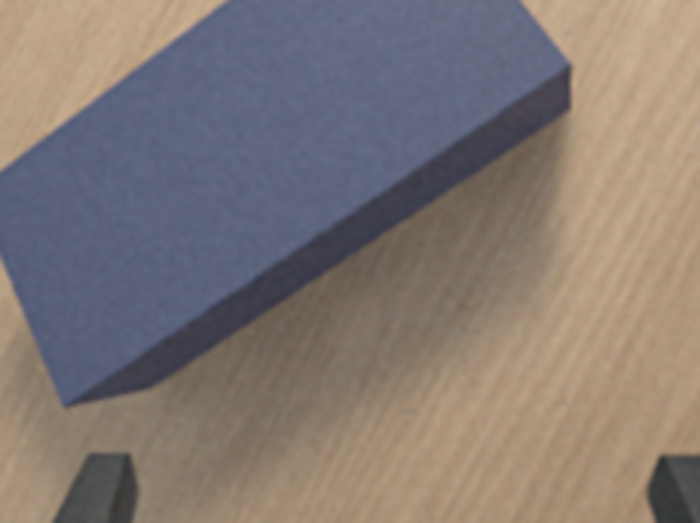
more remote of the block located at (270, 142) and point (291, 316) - point (291, 316)
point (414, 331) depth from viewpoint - 168 millimetres
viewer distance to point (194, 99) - 146 millimetres
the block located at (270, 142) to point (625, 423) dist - 88 millimetres
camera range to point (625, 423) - 156 millimetres
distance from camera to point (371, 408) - 170 millimetres
